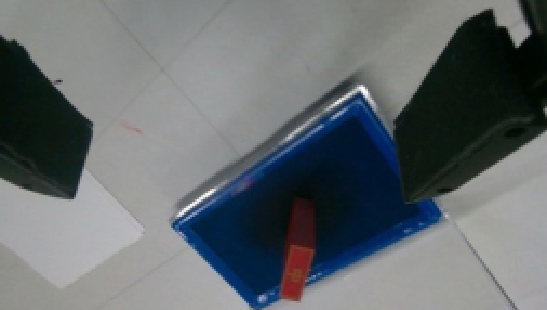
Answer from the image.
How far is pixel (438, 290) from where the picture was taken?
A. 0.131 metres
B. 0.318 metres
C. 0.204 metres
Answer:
C. 0.204 metres
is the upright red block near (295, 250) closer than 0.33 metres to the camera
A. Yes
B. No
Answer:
A. Yes
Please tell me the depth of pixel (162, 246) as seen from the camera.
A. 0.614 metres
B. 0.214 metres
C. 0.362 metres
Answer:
B. 0.214 metres
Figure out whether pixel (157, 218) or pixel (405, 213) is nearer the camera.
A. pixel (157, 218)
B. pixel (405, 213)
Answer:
B. pixel (405, 213)
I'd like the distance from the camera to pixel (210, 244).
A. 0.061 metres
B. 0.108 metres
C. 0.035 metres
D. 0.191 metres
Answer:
D. 0.191 metres
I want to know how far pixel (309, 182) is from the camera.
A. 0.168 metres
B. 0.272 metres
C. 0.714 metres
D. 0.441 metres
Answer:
A. 0.168 metres
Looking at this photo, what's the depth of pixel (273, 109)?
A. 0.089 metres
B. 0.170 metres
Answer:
B. 0.170 metres
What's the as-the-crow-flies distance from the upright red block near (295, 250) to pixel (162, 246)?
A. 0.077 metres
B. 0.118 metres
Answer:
B. 0.118 metres
